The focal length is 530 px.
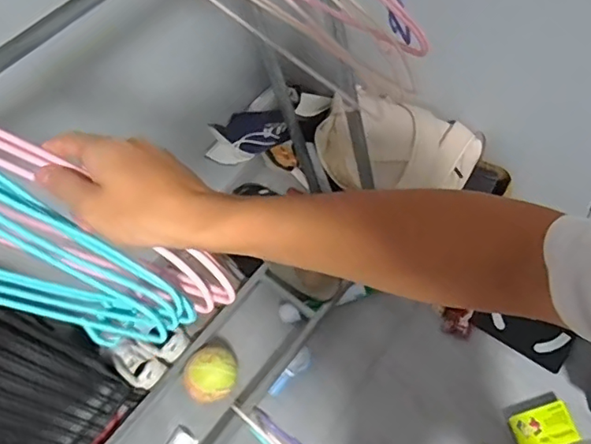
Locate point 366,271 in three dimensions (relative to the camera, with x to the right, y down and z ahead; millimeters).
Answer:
(51, 34, 375)

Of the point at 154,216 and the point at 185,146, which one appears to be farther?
the point at 185,146

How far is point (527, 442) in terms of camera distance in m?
1.34

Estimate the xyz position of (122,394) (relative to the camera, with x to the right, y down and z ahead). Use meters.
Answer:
(-0.468, 0.471, 1.632)

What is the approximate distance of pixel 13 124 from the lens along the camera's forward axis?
147.6cm

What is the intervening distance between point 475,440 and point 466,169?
0.78 m

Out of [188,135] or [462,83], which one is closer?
[462,83]

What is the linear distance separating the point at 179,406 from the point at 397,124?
3.348 feet

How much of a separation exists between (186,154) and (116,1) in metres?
0.53

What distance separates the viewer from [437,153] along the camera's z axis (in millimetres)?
1369

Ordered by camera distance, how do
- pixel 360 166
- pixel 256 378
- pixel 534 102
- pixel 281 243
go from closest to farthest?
1. pixel 281 243
2. pixel 534 102
3. pixel 360 166
4. pixel 256 378

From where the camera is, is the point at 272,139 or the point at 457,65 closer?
the point at 457,65

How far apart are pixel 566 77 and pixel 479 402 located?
3.239 ft

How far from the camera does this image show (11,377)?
4.322 feet

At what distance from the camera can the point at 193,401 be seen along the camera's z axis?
1.64 metres

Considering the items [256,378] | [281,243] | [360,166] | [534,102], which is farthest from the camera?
[256,378]

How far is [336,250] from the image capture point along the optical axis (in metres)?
0.37

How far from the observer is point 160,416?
1.66 meters

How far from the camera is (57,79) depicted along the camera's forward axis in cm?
151.1

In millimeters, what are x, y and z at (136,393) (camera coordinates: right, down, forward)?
(-439, 479, 1666)

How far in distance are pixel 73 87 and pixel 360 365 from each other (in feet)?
3.78

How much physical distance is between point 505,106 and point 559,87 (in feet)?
0.52

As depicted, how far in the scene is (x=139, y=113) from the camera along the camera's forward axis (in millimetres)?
1684
